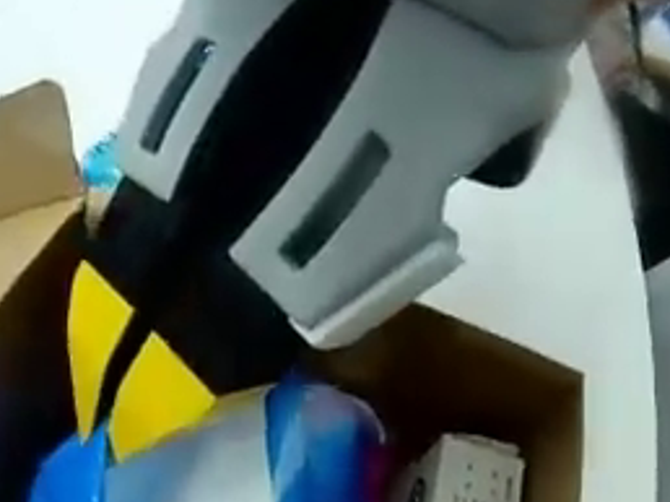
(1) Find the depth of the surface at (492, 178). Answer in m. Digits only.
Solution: 0.103
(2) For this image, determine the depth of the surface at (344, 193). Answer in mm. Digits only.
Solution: 95
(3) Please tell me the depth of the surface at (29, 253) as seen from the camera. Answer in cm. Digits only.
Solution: 13.0
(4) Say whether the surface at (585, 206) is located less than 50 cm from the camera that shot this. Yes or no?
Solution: Yes.
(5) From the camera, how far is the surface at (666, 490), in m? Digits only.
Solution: 0.249
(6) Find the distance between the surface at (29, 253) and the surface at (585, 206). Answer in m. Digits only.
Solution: 0.345
